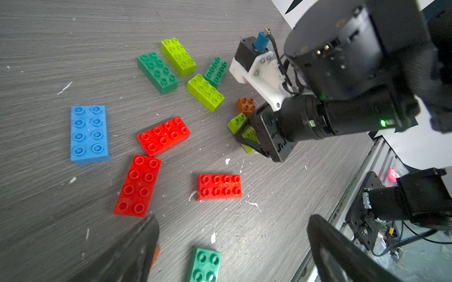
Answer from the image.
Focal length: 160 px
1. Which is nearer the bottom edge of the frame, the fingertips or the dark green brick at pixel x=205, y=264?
the dark green brick at pixel x=205, y=264
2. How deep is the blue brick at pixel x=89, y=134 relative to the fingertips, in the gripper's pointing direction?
approx. 10.0 centimetres
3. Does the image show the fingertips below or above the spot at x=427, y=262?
above
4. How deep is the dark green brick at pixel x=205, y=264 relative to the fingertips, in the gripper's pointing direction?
approx. 3.6 centimetres
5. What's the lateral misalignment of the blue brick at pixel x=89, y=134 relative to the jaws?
16.2 centimetres to the left
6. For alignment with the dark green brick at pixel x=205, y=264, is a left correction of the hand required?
yes
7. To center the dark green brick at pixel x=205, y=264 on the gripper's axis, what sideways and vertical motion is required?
2.8 centimetres to the left; 11.7 centimetres down
